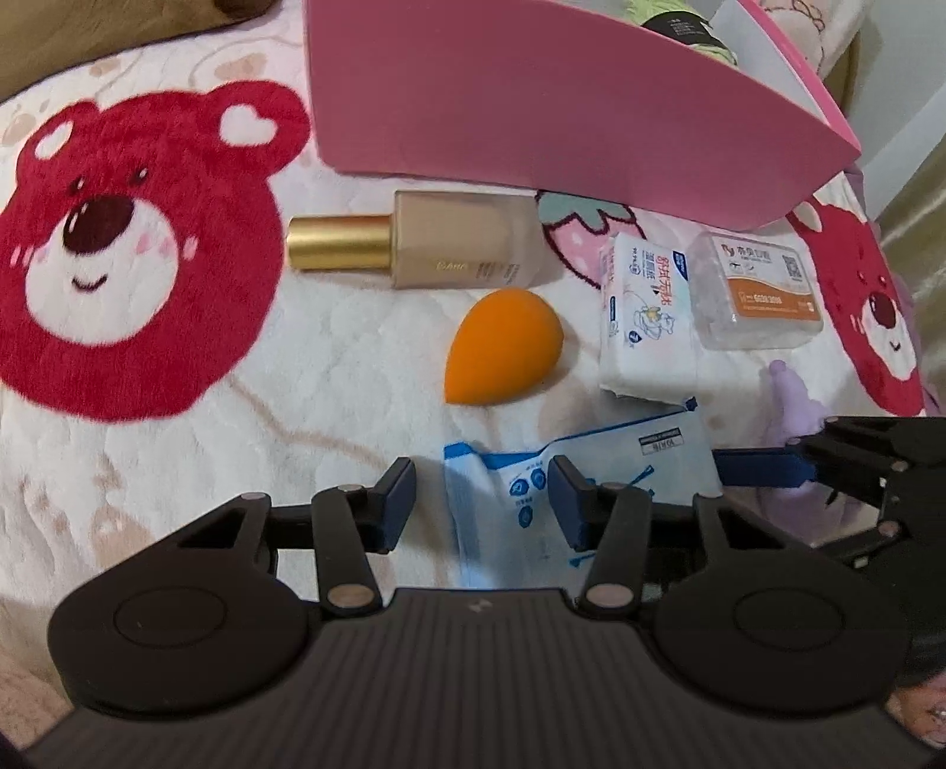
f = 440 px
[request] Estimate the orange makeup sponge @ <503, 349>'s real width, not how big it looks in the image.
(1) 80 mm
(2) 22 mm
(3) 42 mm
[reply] 3
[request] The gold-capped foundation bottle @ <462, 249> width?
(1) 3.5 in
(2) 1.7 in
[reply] 2
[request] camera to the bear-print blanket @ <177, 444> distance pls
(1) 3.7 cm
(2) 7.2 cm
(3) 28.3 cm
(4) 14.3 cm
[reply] 4
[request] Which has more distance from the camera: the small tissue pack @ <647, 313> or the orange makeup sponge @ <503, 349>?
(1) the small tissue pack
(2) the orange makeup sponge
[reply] 1
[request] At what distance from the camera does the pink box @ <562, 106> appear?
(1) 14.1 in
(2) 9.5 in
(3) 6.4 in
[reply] 3
